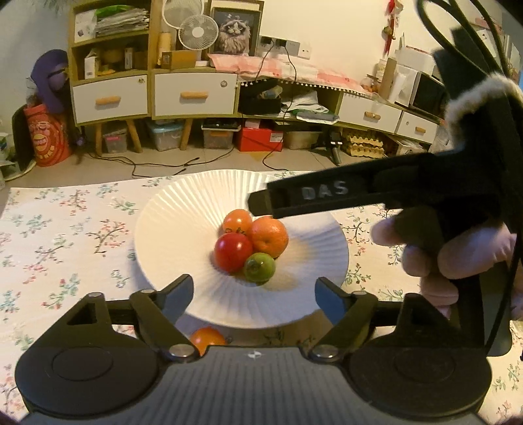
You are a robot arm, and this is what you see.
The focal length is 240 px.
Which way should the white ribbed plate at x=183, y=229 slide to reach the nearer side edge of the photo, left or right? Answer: left
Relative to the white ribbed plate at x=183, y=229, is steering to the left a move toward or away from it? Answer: toward
